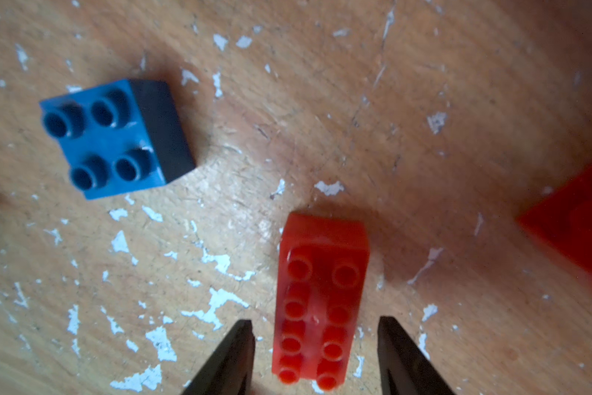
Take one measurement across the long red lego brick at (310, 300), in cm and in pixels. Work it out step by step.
Physical span ≈ 2.9 cm
Endpoints: (276, 295), (358, 309)
Span in pixels = √((358 - 276)² + (309 - 295)²) = 83 px
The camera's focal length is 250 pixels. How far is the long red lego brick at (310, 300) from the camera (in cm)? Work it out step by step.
Distance from the camera = focal length · physical span / span in pixels = 250 · 2.9 / 83 = 8.7 cm
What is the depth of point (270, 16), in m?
0.082
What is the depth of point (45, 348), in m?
0.142
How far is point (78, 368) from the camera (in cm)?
14.5
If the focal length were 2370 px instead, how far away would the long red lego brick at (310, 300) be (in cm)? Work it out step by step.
Distance from the camera = focal length · physical span / span in pixels = 2370 · 2.9 / 83 = 82.8 cm
